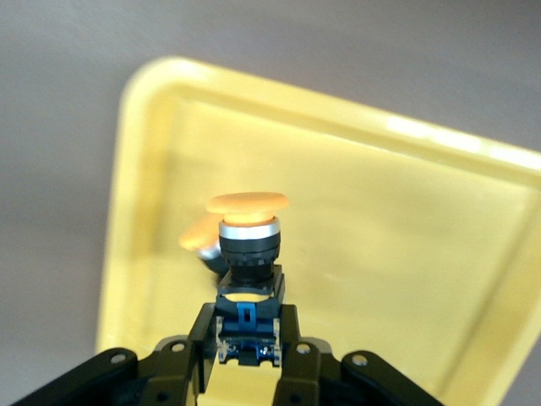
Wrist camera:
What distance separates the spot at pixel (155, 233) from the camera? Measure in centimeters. 25.6 centimeters
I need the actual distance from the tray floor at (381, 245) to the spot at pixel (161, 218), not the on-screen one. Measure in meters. 0.175 meters
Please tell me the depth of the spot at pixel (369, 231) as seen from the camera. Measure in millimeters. 258 millimeters
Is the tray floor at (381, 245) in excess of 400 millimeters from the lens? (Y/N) N
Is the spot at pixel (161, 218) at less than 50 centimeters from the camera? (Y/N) Y
